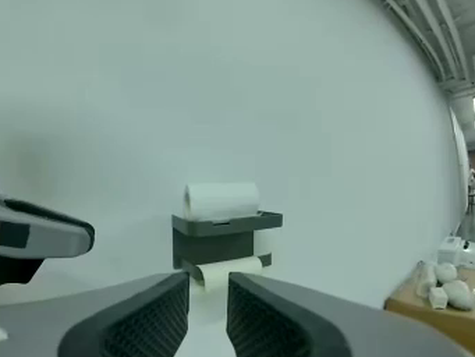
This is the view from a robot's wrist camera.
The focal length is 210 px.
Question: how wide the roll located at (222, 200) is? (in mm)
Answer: Approximately 55 millimeters

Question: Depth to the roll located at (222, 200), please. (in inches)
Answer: Approximately 11.8 inches

